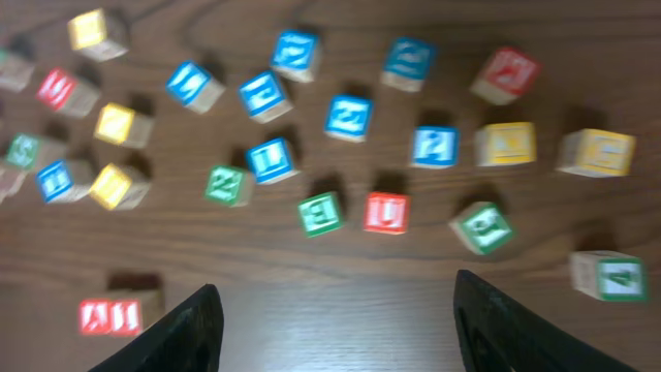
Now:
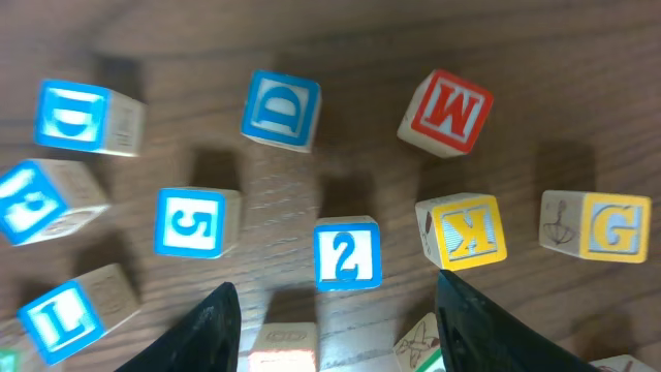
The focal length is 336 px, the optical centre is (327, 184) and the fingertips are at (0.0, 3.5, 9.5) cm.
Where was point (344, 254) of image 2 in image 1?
[434, 143]
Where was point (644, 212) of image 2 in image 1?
[629, 145]
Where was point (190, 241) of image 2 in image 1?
[346, 125]
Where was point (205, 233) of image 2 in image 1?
[358, 121]
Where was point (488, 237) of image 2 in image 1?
[523, 146]
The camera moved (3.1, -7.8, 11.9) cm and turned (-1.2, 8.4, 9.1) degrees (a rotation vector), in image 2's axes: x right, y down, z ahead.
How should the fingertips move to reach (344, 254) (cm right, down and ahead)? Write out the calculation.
In image 1: (434, 143)
Lens distortion: small
Corrected for the turn = (434, 143) rotated by (1.2, -8.4, -9.1) degrees = (374, 125)
Parallax in y = 125 - 254 = -129 px
Pixels from centre = 125 - 184 = -59 px
Depth = (focal length × move down - pixels from centre × move ahead) / parallax = (336 × (-7.8) - (-59) × 11.9) / (-129) = (-2620.8 - (-702.1)) / (-129) = -1918.7 / (-129) = 14.9 cm
Right of the camera = (x - centre x) × depth / focal length = (344 - 327) × 14.9 / 336 = 0.8 cm
Down from the camera = (y - centre y) × depth / focal length = (254 - 184) × 14.9 / 336 = 3.1 cm
Offset = (right, down, depth) - fingertips = (0.8, 3.1, 14.9) - (0.0, 3.5, 9.5) = (0.8, -0.4, 5.4) cm
Would the fingertips close on that exact spot? no
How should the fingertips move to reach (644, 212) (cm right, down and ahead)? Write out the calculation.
In image 1: (629, 145)
Lens distortion: small
Corrected for the turn = (629, 145) rotated by (1.2, -8.4, -9.1) degrees = (542, 104)
Parallax in y = 104 - 212 = -108 px
Pixels from centre = 104 - 184 = -80 px
Depth = (focal length × move down - pixels from centre × move ahead) / parallax = (336 × (-7.8) - (-80) × 11.9) / (-108) = (-2620.8 - (-952)) / (-108) = -1668.8 / (-108) = 15.5 cm
Right of the camera ≈ 14.8 cm
Down from the camera ≈ 1.3 cm
Offset = (right, down, depth) - fingertips = (14.8, 1.3, 15.5) - (0.0, 3.5, 9.5) = (14.8, -2.2, 6.0) cm
Would the fingertips close on that exact spot? no
